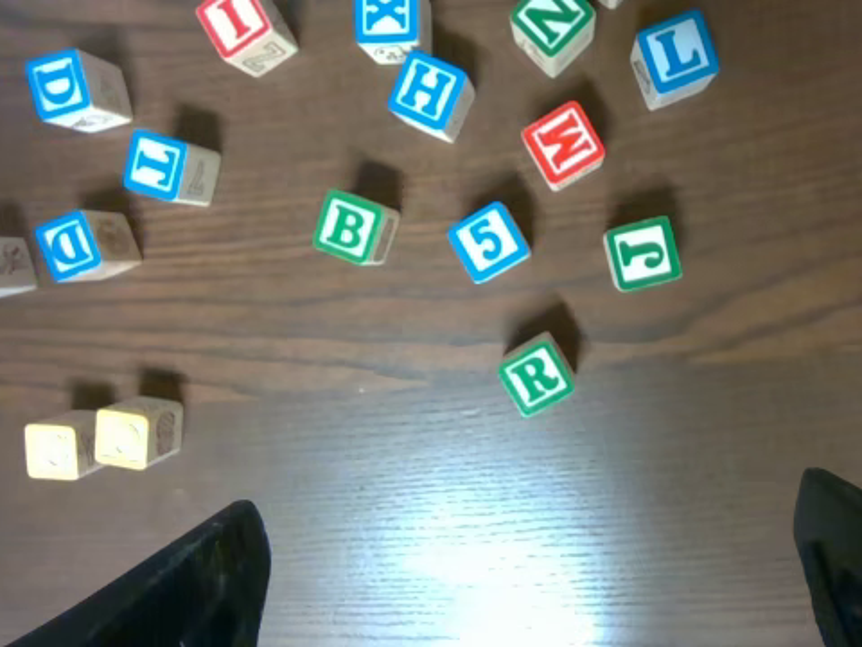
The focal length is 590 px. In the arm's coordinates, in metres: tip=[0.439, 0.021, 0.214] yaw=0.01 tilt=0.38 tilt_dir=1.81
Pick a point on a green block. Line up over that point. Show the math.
Green block: at (536, 371)
Spot straight below the gripper: (548, 369)
Error right in the image ≈ -0.007 m
Error up in the image ≈ -0.001 m
Image right, in the arm's axes = (cos(yaw), sin(yaw)) = (cos(0.01), sin(0.01)) = (1.000, 0.010)
Image up, in the arm's axes = (-sin(yaw), cos(yaw)) = (-0.010, 1.000)
Move = error right · image right + error up · image up = -0.007 · (1.000, 0.010) + (-0.001) · (-0.010, 1.000) = (-0.007, -0.001) m
Goal = tip + move = (0.439, 0.021) + (-0.007, -0.001) = (0.432, 0.020) m
Length of the move = √((-0.007)² + (-0.001)²) = 0.007 m
Lined up before the move (within 0.02 m)? 0.007 < 0.02, so yes
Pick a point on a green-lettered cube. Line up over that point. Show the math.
Green-lettered cube: at (360, 221)
Spot straight below the gripper: (548, 369)
Error right in the image ≈ -0.093 m
Error up in the image ≈ 0.071 m
Image right, in the arm's axes = (cos(yaw), sin(yaw)) = (cos(0.01), sin(0.01)) = (1.000, 0.010)
Image up, in the arm's axes = (-sin(yaw), cos(yaw)) = (-0.010, 1.000)
Move = error right · image right + error up · image up = -0.093 · (1.000, 0.010) + 0.071 · (-0.010, 1.000) = (-0.094, 0.070) m
Goal = tip + move = (0.439, 0.021) + (-0.094, 0.070) = (0.345, 0.091) m
Length of the move = √((-0.094)² + 0.070²) = 0.117 m
Lined up before the move (within 0.02 m)? 0.117 ≥ 0.02, so no
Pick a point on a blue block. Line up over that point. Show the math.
Blue block: at (487, 239)
Spot straight below the gripper: (548, 369)
Error right in the image ≈ -0.030 m
Error up in the image ≈ 0.062 m
Image right, in the arm's axes = (cos(yaw), sin(yaw)) = (cos(0.01), sin(0.01)) = (1.000, 0.010)
Image up, in the arm's axes = (-sin(yaw), cos(yaw)) = (-0.010, 1.000)
Move = error right · image right + error up · image up = -0.030 · (1.000, 0.010) + 0.062 · (-0.010, 1.000) = (-0.031, 0.062) m
Goal = tip + move = (0.439, 0.021) + (-0.031, 0.062) = (0.408, 0.083) m
Length of the move = √((-0.031)² + 0.062²) = 0.069 m
Lined up before the move (within 0.02 m)? 0.069 ≥ 0.02, so no
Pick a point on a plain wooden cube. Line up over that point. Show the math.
Plain wooden cube: at (140, 423)
Spot straight below the gripper: (548, 369)
Error right in the image ≈ -0.218 m
Error up in the image ≈ -0.035 m
Image right, in the arm's axes = (cos(yaw), sin(yaw)) = (cos(0.01), sin(0.01)) = (1.000, 0.010)
Image up, in the arm's axes = (-sin(yaw), cos(yaw)) = (-0.010, 1.000)
Move = error right · image right + error up · image up = -0.218 · (1.000, 0.010) + (-0.035) · (-0.010, 1.000) = (-0.218, -0.037) m
Goal = tip + move = (0.439, 0.021) + (-0.218, -0.037) = (0.221, -0.016) m
Length of the move = √((-0.218)² + (-0.037)²) = 0.221 m
Lined up before the move (within 0.02 m)? 0.221 ≥ 0.02, so no
